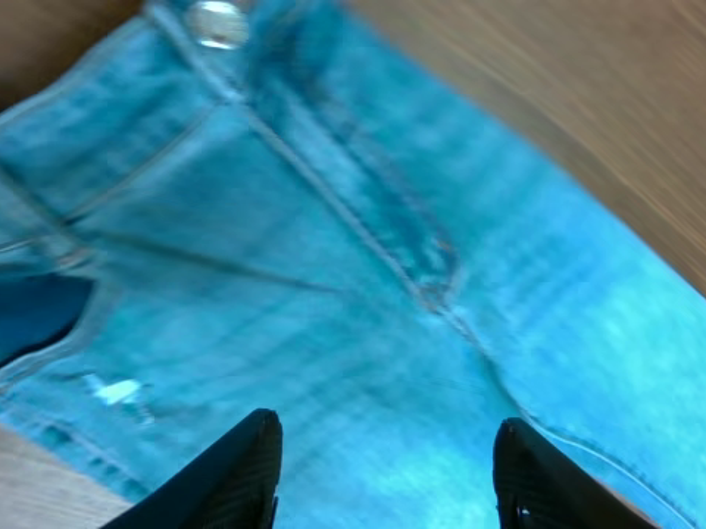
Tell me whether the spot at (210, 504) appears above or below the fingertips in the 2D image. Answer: Below
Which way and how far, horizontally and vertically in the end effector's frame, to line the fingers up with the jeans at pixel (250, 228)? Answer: Left 0.073 metres, down 0.021 metres
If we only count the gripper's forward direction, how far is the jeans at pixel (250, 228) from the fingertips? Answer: 0.163 metres
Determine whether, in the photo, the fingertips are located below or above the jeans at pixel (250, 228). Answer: Below
